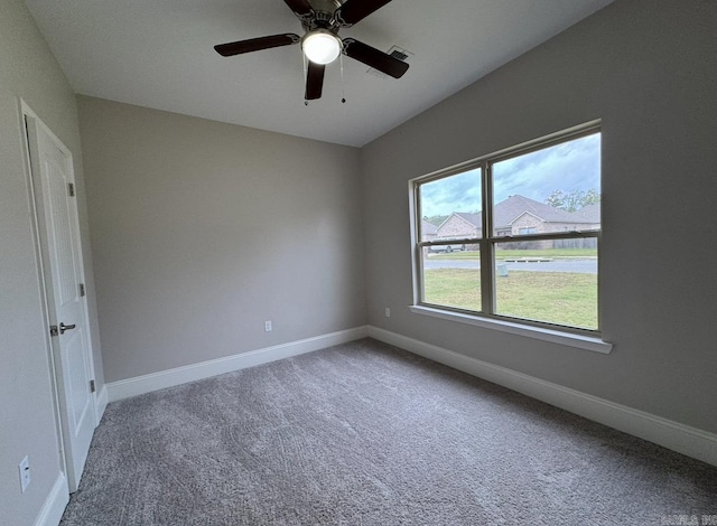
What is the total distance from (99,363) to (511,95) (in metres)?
4.20

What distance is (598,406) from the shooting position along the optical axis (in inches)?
78.1

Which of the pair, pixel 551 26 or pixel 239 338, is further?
pixel 239 338

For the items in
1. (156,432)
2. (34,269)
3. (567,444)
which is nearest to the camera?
(34,269)

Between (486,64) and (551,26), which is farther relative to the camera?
(486,64)

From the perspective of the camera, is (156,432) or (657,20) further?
(156,432)

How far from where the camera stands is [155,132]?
2785mm

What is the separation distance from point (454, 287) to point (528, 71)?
2.01 metres

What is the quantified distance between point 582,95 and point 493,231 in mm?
1153

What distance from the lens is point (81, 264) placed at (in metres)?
2.21

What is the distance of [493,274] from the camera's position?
2721 millimetres

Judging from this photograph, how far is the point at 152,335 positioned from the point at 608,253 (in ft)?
12.7

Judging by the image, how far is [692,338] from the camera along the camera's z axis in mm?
1619

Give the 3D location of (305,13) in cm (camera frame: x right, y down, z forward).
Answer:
(-27, -127, 145)

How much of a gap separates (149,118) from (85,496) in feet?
9.81

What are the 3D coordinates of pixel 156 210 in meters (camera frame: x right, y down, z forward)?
(-1.99, -0.51, 2.80)

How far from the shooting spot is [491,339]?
2.65m

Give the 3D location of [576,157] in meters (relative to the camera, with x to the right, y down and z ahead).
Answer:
(1.61, -0.78, 2.11)

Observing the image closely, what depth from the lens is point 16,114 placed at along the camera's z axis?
1403mm

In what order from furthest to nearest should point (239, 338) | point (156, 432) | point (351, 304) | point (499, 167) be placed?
point (351, 304) → point (239, 338) → point (499, 167) → point (156, 432)

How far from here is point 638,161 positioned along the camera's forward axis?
1.77 metres

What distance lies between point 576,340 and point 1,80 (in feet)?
11.7

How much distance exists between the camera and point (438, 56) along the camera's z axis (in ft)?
7.30
